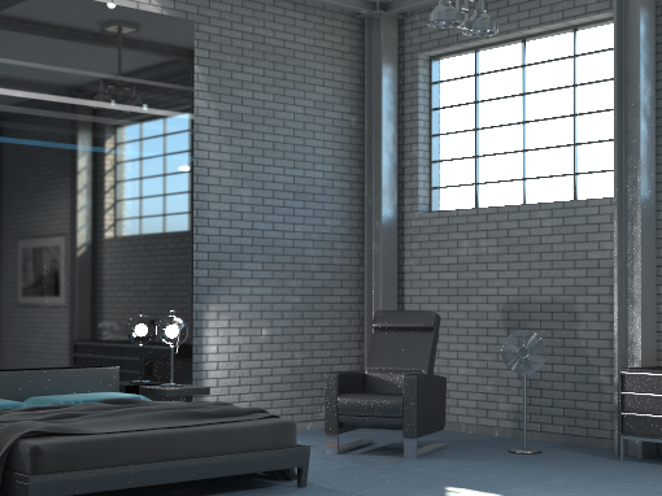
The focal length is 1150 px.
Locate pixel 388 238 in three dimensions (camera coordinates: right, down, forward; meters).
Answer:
(0.54, -0.09, 10.79)

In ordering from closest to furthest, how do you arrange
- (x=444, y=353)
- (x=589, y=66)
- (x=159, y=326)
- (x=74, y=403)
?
(x=74, y=403) → (x=159, y=326) → (x=589, y=66) → (x=444, y=353)

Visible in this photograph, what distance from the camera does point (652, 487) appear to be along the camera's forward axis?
23.6 ft

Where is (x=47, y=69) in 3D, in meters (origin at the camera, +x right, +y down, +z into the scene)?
(-2.13, -1.34, 8.71)

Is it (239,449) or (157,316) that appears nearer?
(239,449)

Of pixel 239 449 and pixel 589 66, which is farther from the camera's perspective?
pixel 589 66

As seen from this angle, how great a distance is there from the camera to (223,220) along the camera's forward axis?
32.6ft

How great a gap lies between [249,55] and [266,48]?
0.68 feet

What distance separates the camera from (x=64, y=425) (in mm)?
6518

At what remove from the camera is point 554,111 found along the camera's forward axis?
390 inches

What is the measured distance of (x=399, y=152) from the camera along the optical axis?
11.0m

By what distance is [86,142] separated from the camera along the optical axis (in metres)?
8.91

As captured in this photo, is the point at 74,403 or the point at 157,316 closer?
the point at 74,403

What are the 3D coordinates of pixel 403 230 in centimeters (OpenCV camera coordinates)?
(69, -17, 1095)

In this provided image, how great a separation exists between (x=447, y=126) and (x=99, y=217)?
3562 millimetres

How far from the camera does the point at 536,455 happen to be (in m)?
8.74

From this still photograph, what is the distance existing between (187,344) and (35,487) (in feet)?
11.6

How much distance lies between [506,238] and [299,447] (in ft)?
11.8

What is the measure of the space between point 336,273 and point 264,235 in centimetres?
92

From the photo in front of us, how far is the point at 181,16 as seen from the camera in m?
9.71

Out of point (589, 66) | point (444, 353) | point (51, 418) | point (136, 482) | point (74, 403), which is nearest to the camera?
point (136, 482)

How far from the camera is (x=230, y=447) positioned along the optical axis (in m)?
6.85

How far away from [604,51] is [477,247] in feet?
6.60
